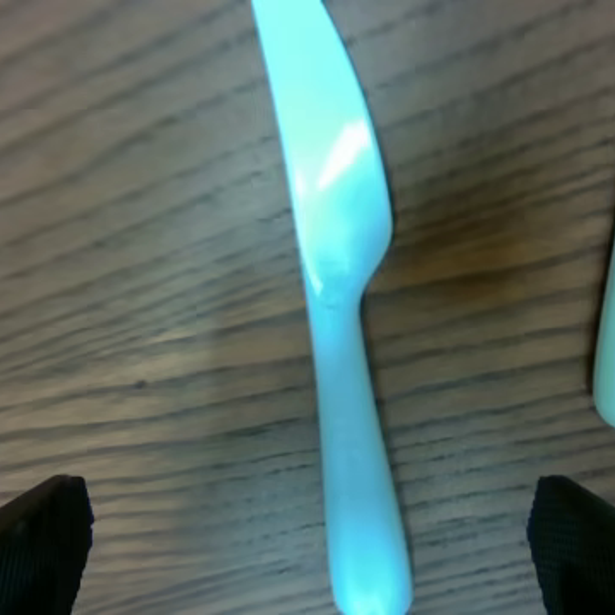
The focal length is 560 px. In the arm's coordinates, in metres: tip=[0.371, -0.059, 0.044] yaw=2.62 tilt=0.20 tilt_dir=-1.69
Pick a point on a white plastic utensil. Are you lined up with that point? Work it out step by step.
White plastic utensil: pixel (327, 130)
Going straight down, the gripper lands at: (316, 396)
Error right in the picture ≈ 0.001 m
Error up in the picture ≈ 0.064 m
Picture right, in the arm's axes = (cos(yaw), sin(yaw)) = (cos(2.62), sin(2.62)) = (-0.867, 0.498)
Picture up, in the arm's axes = (-sin(yaw), cos(yaw)) = (-0.498, -0.867)
Move = error right × picture right + error up × picture up = 0.001 × (-0.867, 0.498) + 0.064 × (-0.498, -0.867) = (-0.033, -0.055) m
Goal = tip + move = (0.371, -0.059) + (-0.033, -0.055) = (0.338, -0.114) m
Length of the move = √((-0.033)² + (-0.055)²) = 0.064 m
Lined up (within 0.02 m)? 0.064 ≥ 0.02, so no
